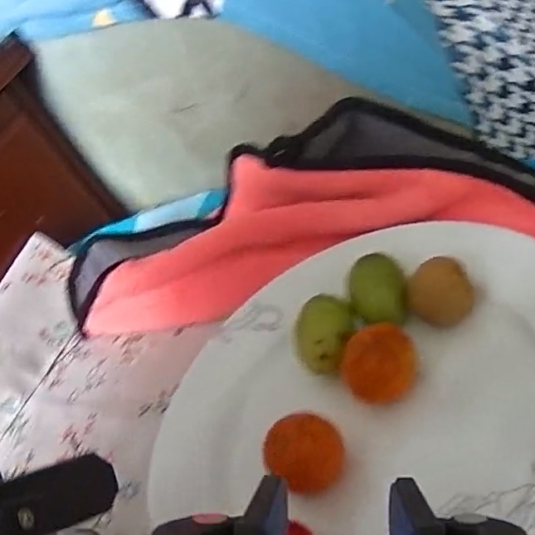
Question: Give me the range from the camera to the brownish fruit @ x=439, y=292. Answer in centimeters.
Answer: 25

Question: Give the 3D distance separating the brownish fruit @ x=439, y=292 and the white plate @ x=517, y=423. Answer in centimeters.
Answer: 6

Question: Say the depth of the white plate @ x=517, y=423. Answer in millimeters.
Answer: 215

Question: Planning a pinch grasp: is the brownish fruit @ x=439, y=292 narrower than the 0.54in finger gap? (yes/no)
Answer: no

